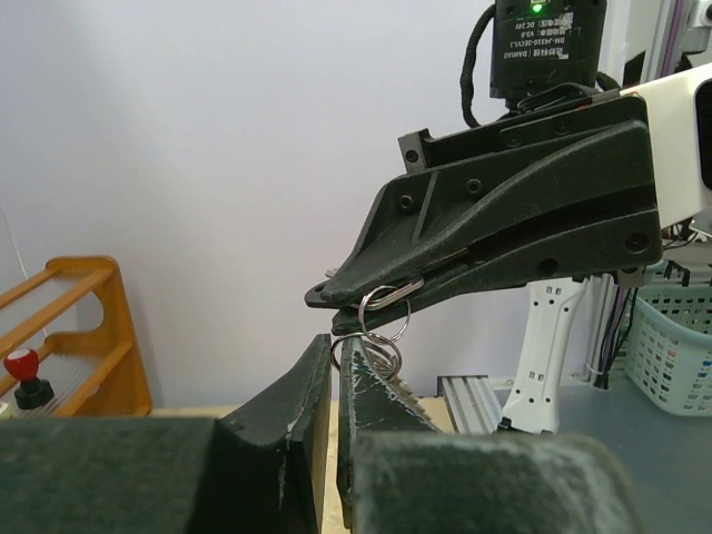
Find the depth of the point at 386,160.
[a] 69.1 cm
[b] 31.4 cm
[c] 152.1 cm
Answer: [a]
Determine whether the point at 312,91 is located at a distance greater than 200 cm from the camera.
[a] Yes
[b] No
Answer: [b]
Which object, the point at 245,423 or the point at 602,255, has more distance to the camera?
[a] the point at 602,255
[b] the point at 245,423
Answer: [a]
